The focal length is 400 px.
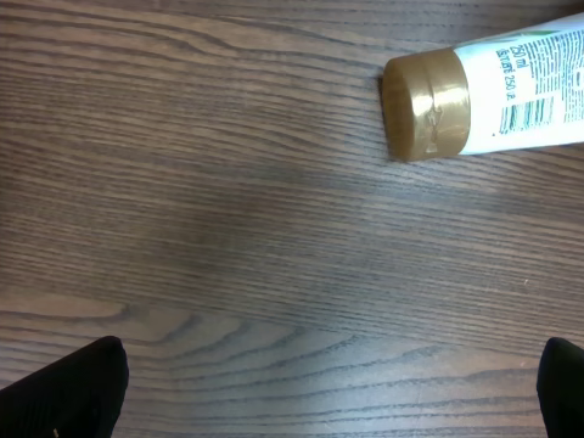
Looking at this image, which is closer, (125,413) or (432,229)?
(432,229)

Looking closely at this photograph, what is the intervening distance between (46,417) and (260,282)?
0.511 ft

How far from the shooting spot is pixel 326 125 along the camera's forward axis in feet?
0.695

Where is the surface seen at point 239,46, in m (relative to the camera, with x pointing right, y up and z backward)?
(-0.027, 0.091, -0.210)

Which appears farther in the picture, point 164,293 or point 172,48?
point 164,293

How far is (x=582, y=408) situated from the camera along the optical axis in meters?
0.068

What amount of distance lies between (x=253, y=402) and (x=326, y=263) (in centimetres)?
9.9

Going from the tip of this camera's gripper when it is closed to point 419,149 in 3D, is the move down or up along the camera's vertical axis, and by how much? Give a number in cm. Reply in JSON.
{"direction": "up", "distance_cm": 6.5}

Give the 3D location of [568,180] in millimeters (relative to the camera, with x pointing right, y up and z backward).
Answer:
(151, 21, -201)

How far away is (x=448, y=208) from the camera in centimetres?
21.1

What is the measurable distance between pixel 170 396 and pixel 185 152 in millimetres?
149

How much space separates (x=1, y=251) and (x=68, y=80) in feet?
0.355

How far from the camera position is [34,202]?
23.8 cm

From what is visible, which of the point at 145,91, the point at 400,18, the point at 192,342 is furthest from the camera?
the point at 192,342

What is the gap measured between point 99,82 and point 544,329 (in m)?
0.286

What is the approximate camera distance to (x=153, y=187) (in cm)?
22.9

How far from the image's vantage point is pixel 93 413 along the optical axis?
90mm

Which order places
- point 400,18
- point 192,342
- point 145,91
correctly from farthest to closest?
point 192,342 > point 145,91 > point 400,18

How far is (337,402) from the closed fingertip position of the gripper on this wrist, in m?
0.163

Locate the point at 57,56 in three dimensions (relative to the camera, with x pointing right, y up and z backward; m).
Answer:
(-0.125, 0.087, -0.223)

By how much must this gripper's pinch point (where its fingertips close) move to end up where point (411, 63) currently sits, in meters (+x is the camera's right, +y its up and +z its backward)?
(0.044, 0.101, -0.071)

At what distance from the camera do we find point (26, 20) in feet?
0.727

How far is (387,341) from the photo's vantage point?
0.746 feet

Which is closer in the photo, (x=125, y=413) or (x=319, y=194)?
(x=319, y=194)

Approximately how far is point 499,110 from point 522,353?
0.147m

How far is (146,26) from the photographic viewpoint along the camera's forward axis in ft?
0.704

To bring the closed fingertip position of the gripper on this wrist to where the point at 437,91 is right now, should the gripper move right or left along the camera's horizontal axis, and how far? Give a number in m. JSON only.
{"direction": "right", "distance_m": 0.052}
